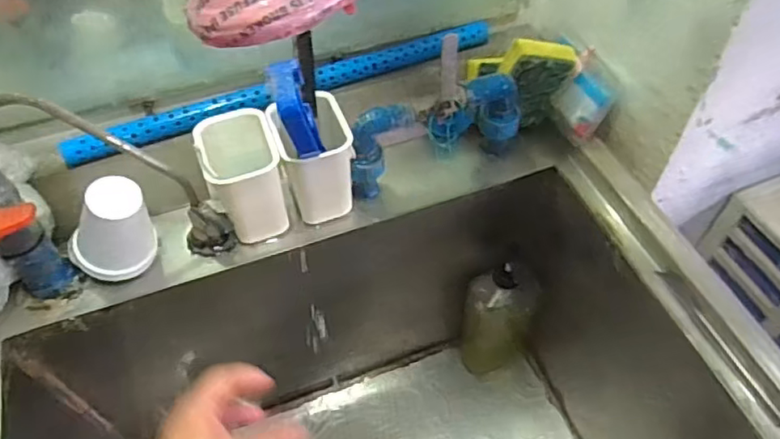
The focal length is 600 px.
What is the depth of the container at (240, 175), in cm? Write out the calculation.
Edges: (222, 113), (265, 241)
Actual size ~ 13.8 cm
Size in the image = sqrt((265 - 222)**2 + (241 - 113)**2) = 135 px
Distance from the camera = focal length * actual size / size in the image = 600 * 13.8 / 135 = 61.3 cm
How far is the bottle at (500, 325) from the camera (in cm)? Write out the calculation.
Edges: (510, 262), (486, 373)
Actual size ~ 16.7 cm
Size in the image = sqrt((510 - 486)**2 + (373 - 262)**2) = 114 px
Distance from the camera = focal length * actual size / size in the image = 600 * 16.7 / 114 = 87.9 cm
